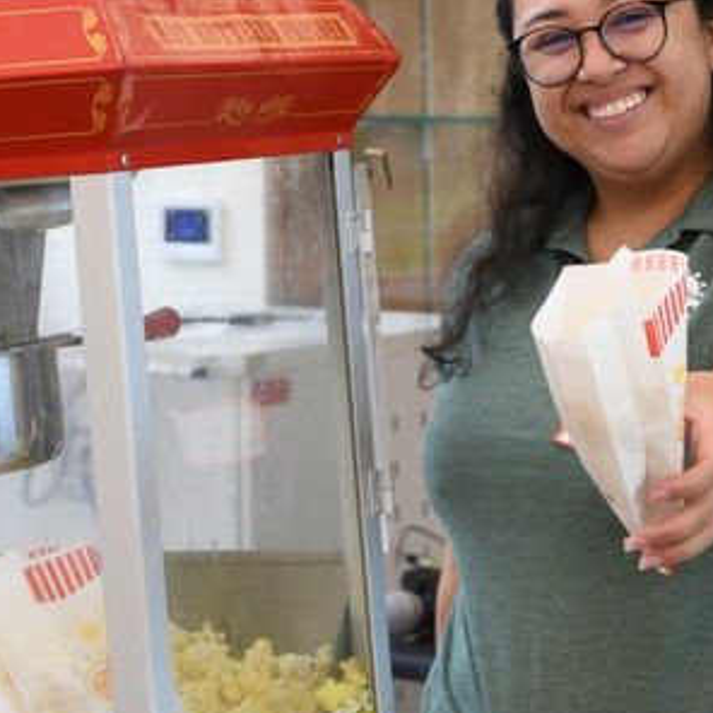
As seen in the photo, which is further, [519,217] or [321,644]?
[519,217]

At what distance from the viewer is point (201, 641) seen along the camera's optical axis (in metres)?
1.53

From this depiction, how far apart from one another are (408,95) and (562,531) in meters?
1.98

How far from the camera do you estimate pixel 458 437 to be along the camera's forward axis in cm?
194

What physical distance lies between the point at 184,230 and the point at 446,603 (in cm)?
73

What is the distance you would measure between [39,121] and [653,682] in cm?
69

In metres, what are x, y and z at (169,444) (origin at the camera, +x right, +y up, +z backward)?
(-0.11, -0.05, -1.50)

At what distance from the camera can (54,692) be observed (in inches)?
58.1

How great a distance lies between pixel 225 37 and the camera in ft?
4.96

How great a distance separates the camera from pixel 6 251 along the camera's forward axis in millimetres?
1479

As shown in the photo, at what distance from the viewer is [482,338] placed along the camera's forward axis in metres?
1.99

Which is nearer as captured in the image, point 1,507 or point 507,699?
point 1,507

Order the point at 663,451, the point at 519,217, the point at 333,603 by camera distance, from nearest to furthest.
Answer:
the point at 663,451 → the point at 333,603 → the point at 519,217

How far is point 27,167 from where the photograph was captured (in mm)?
1434

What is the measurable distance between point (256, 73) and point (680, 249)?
472 mm

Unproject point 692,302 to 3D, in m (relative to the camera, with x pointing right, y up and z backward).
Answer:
(0.24, 0.04, -1.83)

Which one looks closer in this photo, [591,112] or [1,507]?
[1,507]

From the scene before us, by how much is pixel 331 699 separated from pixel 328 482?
0.47 ft

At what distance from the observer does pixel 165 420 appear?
4.94ft

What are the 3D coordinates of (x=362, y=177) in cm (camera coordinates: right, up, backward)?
(0, 12, -176)

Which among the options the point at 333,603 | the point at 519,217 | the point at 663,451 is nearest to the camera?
the point at 663,451

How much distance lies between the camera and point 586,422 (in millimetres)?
1422

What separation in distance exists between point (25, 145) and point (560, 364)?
32cm
